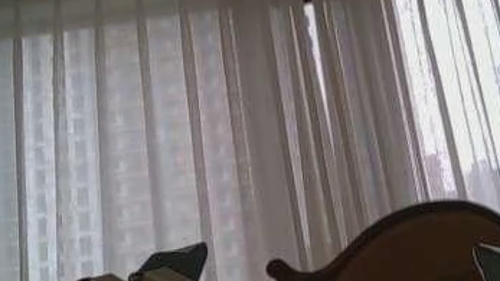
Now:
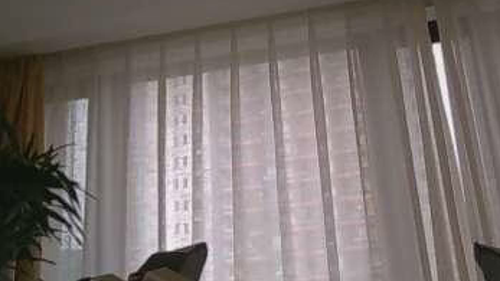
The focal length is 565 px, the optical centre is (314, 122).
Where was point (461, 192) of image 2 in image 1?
[332, 152]
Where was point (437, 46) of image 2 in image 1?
[309, 8]
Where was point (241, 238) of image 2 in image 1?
[110, 207]
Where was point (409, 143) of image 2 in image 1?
[282, 105]
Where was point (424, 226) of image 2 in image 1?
[296, 187]
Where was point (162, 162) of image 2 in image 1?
[19, 128]
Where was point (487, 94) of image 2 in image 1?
[358, 56]
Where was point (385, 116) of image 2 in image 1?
[258, 77]
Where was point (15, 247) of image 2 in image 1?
out of view
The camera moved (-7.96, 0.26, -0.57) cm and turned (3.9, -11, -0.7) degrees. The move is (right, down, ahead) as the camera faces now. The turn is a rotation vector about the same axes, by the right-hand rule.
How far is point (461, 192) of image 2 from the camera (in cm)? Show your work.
Same point in image 1: (332, 152)
Lens distortion: small
Without the rotation = (332, 152) rotated by (-3.9, 11, 0.7) degrees = (442, 193)
Disparity in x = 442 - 461 = -19 px
Pixels from centre = 442 - 314 = 128 px
Depth = (focal length * move right - pixels from centre * move ahead) / disparity = (565 * (-7.96) - 128 * (-0.57)) / (-19) = (-4497.4 - (-72.96)) / (-19) = -4424.44 / (-19) = 232.9 cm
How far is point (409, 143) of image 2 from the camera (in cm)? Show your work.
Same point in image 1: (282, 105)
Lens distortion: small
Without the rotation = (282, 105) rotated by (-3.9, 11, 0.7) degrees = (391, 144)
Disparity in x = 391 - 409 = -18 px
Pixels from centre = 391 - 314 = 77 px
Depth = (focal length * move right - pixels from centre * move ahead) / disparity = (565 * (-7.96) - 77 * (-0.57)) / (-18) = (-4497.4 - (-43.89)) / (-18) = -4453.51 / (-18) = 247.4 cm
